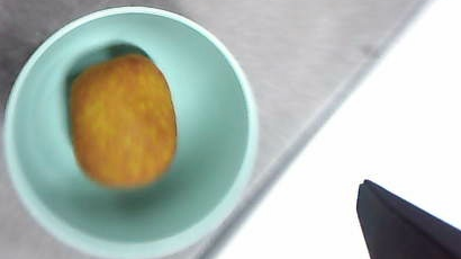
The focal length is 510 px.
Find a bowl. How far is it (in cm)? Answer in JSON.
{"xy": [147, 222], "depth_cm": 26.4}
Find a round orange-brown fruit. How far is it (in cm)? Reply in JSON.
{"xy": [120, 98], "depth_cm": 25.9}
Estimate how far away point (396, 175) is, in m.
0.33
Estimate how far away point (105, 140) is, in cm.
25.8
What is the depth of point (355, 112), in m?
0.33
